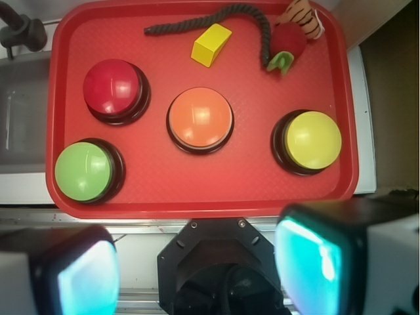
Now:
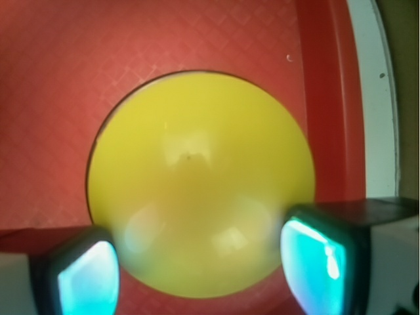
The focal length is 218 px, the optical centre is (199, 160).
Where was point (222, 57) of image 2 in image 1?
[308, 106]
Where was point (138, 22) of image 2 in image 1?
[282, 94]
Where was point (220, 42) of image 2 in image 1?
[308, 101]
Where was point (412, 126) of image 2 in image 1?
[378, 131]
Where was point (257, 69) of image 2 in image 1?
[319, 110]
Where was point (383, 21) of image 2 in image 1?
[367, 91]
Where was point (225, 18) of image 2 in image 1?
[309, 93]
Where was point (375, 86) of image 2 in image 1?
[362, 116]
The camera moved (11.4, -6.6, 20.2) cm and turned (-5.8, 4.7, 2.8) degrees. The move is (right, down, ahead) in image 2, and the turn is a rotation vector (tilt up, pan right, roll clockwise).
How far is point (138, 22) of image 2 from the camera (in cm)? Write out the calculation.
Match in image 1: (282, 94)
Lens distortion: too large to triangulate
Depth ≈ 9.4 cm
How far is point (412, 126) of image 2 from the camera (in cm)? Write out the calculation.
Match in image 1: (378, 131)
Lens distortion: too large to triangulate
Depth ≈ 10.6 cm
